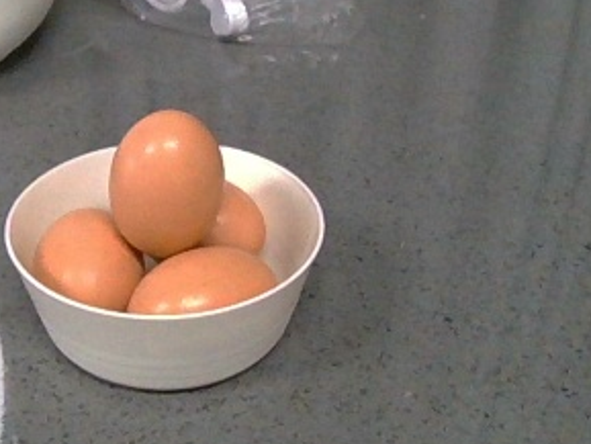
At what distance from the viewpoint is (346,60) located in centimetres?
57.9

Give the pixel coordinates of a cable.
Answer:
(230, 13)

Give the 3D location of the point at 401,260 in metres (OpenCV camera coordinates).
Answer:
(0.047, 0.017, 0.376)

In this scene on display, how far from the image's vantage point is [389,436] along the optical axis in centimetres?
28.8

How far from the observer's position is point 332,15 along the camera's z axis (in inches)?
23.44

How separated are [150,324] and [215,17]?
38.3 centimetres

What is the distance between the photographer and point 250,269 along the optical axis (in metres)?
0.293

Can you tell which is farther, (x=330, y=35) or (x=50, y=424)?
(x=330, y=35)

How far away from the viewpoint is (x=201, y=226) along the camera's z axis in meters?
0.297

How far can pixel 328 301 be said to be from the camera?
347mm

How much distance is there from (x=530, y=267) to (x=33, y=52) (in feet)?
1.224

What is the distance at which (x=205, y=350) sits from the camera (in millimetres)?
279

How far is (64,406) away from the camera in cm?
28.6

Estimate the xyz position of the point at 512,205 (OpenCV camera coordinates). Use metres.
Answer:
(0.106, -0.009, 0.422)

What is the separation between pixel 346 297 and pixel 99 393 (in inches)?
4.45

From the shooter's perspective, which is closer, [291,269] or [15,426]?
[15,426]

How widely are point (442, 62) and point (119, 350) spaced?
0.380m

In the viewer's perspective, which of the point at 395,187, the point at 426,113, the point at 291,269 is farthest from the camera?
the point at 426,113
